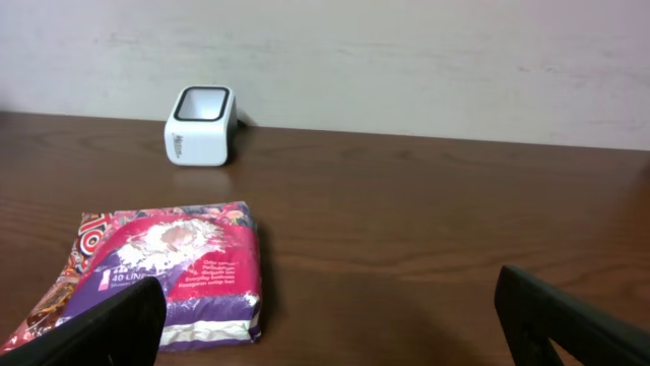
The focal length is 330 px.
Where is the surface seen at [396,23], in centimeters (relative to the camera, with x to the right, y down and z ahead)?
(11.7, -24.7, 51.5)

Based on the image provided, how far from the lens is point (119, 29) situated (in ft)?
1.82

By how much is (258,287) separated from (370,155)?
343 millimetres

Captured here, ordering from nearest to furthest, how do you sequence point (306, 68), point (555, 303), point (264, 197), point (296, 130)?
1. point (555, 303)
2. point (264, 197)
3. point (306, 68)
4. point (296, 130)

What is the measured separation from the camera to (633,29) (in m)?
0.49

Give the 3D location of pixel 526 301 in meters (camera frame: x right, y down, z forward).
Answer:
(0.051, 0.030, 0.081)

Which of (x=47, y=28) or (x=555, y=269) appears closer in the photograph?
(x=555, y=269)

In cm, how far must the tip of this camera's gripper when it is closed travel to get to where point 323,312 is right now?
20.0

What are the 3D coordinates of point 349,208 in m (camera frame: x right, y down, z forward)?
(0.034, 0.034, 0.407)

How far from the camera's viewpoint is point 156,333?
9.1 cm

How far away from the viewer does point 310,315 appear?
0.909ft

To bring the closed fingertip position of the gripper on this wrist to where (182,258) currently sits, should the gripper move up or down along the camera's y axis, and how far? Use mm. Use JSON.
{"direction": "down", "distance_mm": 22}

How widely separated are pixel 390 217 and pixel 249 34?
378 millimetres

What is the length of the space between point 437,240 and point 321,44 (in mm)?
363

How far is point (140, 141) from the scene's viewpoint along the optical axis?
54.8 centimetres

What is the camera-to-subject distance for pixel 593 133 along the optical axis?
1.883 feet

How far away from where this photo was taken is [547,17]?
1.614 feet

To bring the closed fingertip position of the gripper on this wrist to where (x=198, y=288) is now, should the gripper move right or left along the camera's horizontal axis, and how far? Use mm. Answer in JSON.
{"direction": "left", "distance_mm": 85}

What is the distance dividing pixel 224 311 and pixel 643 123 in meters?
0.72

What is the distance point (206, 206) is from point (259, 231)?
7.5cm

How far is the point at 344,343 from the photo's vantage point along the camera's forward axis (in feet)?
0.84

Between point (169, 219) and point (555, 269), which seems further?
point (555, 269)

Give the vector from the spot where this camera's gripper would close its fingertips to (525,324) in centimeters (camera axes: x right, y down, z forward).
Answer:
(5.2, 0.1, -1.2)

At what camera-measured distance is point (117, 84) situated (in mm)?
605

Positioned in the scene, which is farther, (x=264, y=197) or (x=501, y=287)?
(x=264, y=197)

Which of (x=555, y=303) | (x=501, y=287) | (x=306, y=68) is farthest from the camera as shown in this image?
(x=306, y=68)

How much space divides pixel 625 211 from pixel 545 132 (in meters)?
0.20
